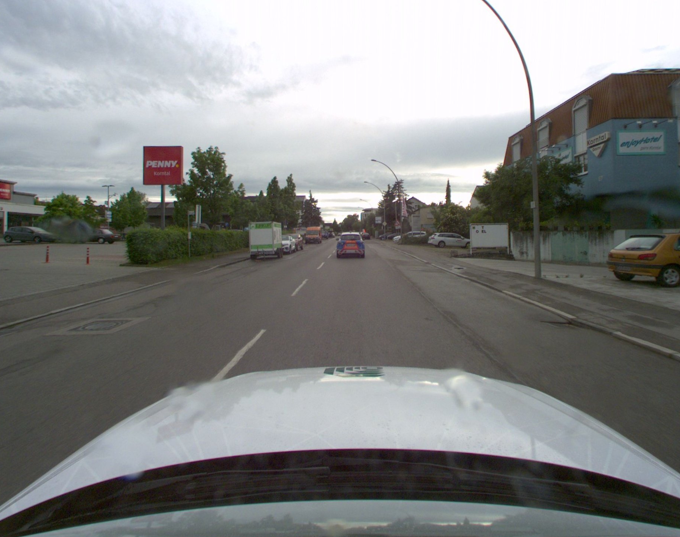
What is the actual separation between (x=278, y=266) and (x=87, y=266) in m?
8.09

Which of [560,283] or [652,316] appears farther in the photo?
[560,283]

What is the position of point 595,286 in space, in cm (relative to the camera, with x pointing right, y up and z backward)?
(667, -44, -935)

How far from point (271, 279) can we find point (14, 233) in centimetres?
3507

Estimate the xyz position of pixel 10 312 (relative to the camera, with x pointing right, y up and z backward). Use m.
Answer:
(-6.99, -0.88, -7.96)

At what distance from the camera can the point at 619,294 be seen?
26.7 feet

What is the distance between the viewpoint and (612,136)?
2082 centimetres

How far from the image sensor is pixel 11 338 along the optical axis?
19.8 feet

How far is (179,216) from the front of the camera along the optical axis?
61513 millimetres

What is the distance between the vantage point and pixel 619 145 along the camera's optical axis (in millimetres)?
20690

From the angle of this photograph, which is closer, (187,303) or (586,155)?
(187,303)

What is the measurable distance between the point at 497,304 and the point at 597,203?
2197 centimetres

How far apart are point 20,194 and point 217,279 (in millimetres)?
53904

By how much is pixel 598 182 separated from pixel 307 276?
69.2 ft

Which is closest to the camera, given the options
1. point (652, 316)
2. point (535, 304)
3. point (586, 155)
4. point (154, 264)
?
point (652, 316)

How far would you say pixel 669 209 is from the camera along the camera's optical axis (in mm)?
23968

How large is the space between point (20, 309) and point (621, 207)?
1226 inches

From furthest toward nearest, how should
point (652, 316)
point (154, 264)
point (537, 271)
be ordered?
1. point (154, 264)
2. point (537, 271)
3. point (652, 316)

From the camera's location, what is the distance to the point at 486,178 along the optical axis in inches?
1171

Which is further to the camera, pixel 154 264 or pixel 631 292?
pixel 154 264

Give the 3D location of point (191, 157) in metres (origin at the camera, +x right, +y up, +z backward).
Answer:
(-10.02, 7.42, -23.87)

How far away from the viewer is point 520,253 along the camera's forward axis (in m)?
21.5

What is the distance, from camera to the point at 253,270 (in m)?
15.7
